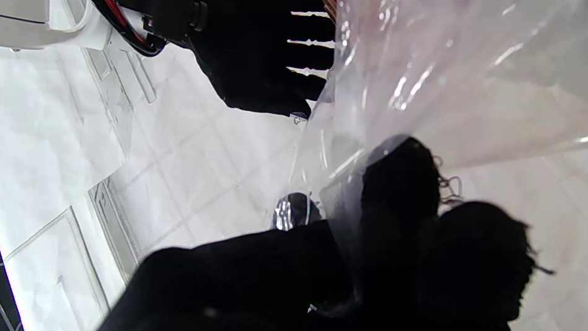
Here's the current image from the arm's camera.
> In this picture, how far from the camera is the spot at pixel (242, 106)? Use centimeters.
29.5 cm
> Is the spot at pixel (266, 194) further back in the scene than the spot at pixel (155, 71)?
nope
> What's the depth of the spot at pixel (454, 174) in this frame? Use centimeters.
42.9 cm
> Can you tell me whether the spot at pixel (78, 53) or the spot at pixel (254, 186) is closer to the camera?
the spot at pixel (254, 186)
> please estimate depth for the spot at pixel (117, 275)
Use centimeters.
56.9 cm
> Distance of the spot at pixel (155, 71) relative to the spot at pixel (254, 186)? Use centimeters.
27.9 cm
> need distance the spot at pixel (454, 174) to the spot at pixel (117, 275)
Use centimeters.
54.6 cm
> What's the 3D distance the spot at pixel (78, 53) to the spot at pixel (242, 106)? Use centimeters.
53.9 cm
